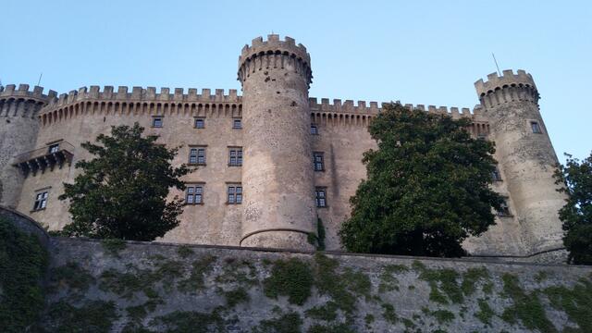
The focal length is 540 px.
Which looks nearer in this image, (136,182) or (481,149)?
(136,182)

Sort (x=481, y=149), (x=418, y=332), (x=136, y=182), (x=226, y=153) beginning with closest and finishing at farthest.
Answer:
(x=418, y=332)
(x=136, y=182)
(x=481, y=149)
(x=226, y=153)

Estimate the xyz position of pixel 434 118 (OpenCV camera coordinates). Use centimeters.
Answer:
(868, -299, 3366)

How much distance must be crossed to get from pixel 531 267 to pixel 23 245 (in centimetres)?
2106

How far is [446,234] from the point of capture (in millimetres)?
27812

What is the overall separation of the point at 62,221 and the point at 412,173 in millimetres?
24024

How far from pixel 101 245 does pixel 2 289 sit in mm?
4825

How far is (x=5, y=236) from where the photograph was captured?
17875mm

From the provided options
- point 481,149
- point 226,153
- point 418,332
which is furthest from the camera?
point 226,153

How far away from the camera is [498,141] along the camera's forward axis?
45.3m

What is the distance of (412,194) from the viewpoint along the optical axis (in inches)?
1094

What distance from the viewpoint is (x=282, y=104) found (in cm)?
3816

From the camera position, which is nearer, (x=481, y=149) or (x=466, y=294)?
(x=466, y=294)

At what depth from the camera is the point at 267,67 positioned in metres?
40.0

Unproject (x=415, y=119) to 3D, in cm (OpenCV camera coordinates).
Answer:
(736, -287, 3297)

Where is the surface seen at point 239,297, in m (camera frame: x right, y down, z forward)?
(-2.16, 4.98, 20.39)

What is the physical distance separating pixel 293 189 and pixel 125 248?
14503 millimetres

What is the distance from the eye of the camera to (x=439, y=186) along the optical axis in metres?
28.3

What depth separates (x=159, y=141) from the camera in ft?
137

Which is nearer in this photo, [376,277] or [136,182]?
[376,277]

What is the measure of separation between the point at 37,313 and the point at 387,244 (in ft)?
55.7

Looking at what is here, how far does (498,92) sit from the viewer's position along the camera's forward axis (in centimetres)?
4609

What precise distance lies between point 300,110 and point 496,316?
21.1 meters
